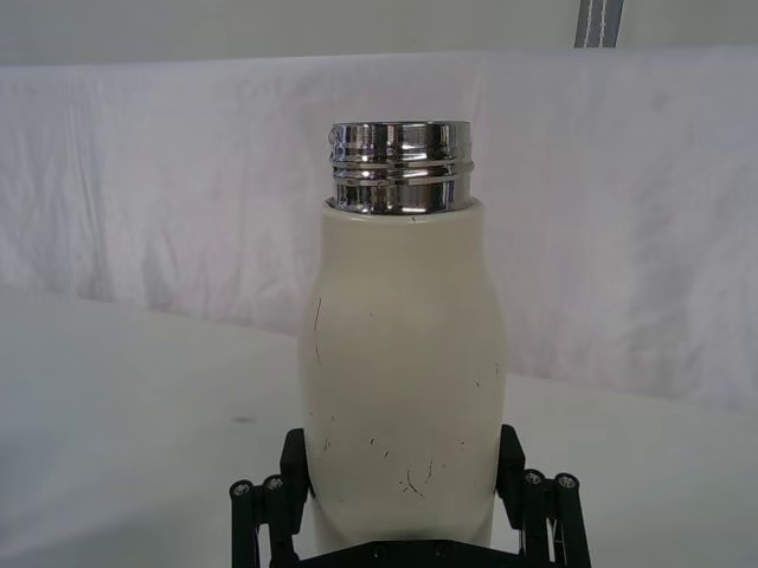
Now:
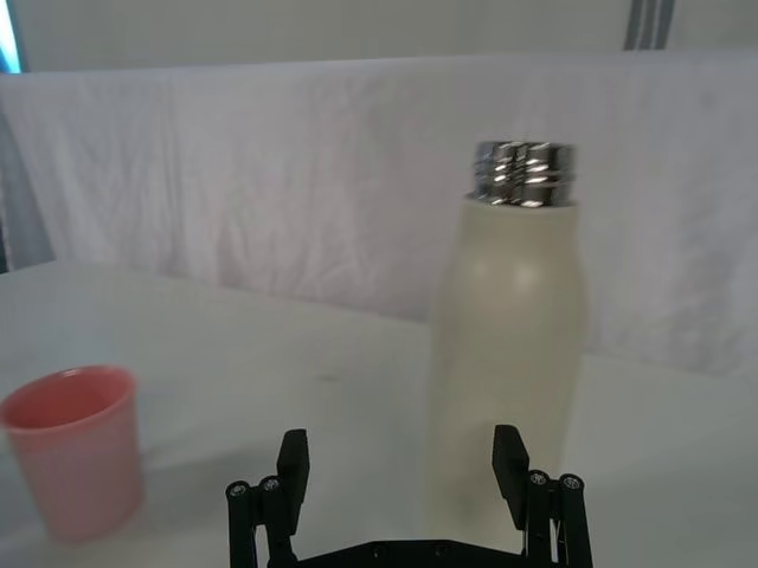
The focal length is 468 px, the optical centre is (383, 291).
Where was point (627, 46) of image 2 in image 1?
[574, 47]
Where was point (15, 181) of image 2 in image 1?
out of view
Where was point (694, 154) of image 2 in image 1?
[647, 157]
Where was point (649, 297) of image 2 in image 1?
[606, 312]
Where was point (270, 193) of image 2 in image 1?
[197, 204]
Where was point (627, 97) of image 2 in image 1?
[574, 96]
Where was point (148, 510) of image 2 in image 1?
out of view
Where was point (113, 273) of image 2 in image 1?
[22, 295]
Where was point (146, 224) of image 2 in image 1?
[63, 239]
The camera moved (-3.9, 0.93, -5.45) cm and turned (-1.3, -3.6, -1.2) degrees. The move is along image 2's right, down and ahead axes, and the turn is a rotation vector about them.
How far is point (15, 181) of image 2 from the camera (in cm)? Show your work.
In image 1: out of view, so can't triangulate
Depth by eye: about 89.5 cm
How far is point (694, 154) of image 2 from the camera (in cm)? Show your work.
In image 1: (647, 157)
Lens distortion: small
Without the rotation = (647, 157) rotated by (1.3, 3.6, 1.2) degrees = (692, 146)
Shift in y = 146 - 154 = -8 px, too small to triangulate
Depth by eye: about 46.6 cm
